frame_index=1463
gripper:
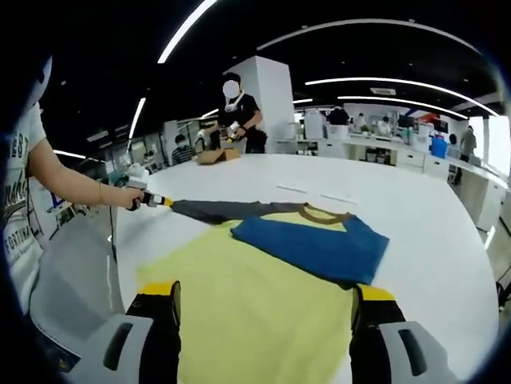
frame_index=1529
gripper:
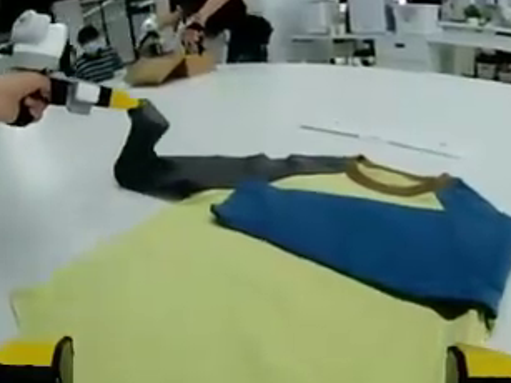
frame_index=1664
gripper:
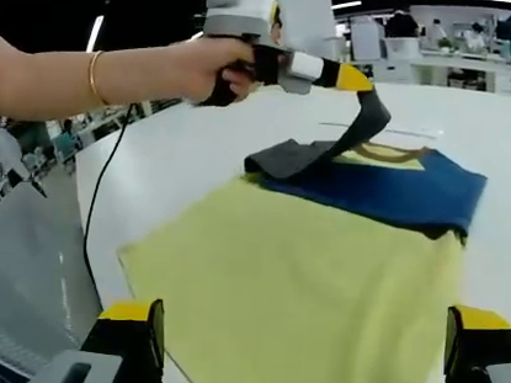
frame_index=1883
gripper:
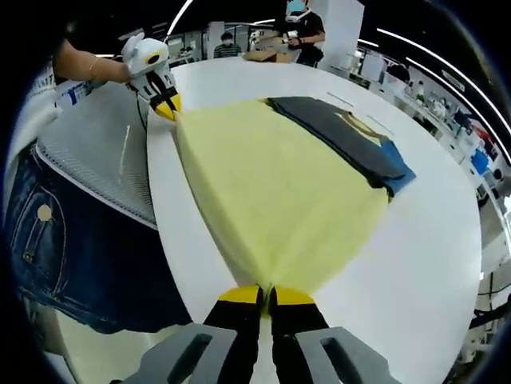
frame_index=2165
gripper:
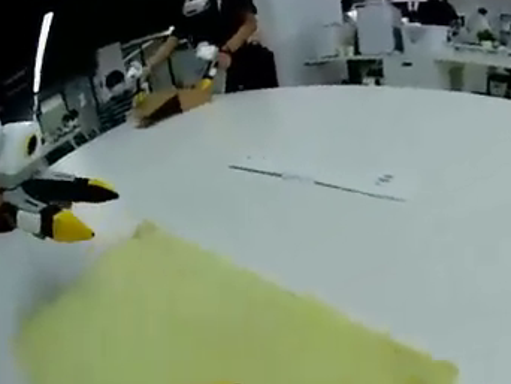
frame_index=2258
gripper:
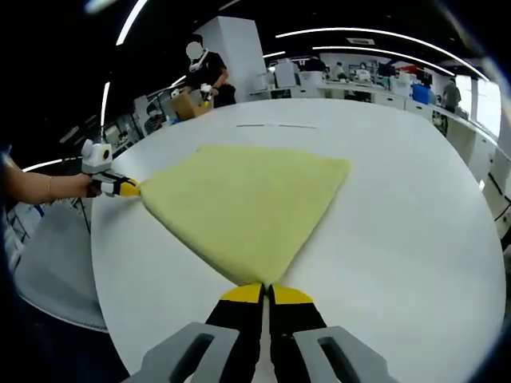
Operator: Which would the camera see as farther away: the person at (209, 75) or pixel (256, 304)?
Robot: the person at (209, 75)
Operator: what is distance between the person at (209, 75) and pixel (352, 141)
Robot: around 150.2 centimeters
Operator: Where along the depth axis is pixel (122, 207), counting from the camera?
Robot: around 28.7 centimeters
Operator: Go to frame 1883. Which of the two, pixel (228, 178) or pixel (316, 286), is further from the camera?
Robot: pixel (228, 178)
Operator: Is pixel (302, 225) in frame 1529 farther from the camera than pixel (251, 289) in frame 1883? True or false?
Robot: true
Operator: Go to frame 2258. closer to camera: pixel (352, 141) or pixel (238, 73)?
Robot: pixel (352, 141)
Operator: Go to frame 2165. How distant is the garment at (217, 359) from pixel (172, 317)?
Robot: around 6.3 centimeters
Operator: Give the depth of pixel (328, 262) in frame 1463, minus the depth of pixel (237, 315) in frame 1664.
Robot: 4.4 centimeters
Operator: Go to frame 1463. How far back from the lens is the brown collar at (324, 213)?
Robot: around 39.7 centimeters
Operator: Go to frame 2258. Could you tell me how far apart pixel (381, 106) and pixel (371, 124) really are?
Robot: around 42.3 centimeters
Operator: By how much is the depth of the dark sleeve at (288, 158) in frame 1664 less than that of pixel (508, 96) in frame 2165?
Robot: 275.9 centimeters
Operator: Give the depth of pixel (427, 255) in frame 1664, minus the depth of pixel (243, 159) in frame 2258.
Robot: -10.7 centimeters
